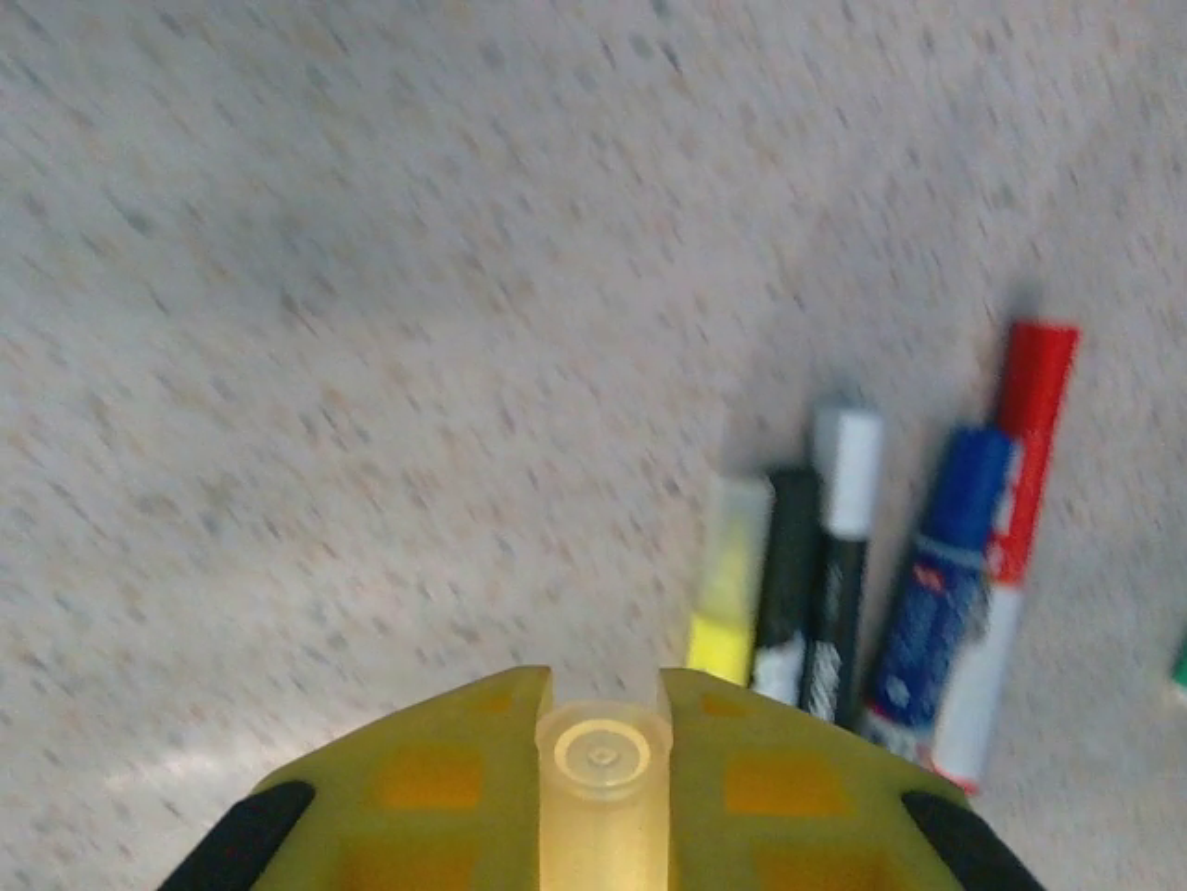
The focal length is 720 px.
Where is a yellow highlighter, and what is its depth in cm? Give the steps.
Location: (727, 580)
Edges: (702, 574), (761, 582)
Size in pixels = sqrt((761 - 702)^2 + (582 - 574)^2) = 60 px
Physical size: about 1.5 cm
Depth = focal length * physical size / size in pixels = 720 * 1.5 / 60 = 18.0 cm
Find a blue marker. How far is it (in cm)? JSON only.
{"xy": [943, 585], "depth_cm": 19.4}
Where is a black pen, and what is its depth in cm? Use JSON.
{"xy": [791, 576], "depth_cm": 17.8}
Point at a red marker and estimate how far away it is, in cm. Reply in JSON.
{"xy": [1024, 437], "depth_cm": 19.9}
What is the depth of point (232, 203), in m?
0.13
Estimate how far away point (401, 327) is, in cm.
14.6
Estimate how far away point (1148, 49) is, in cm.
19.9
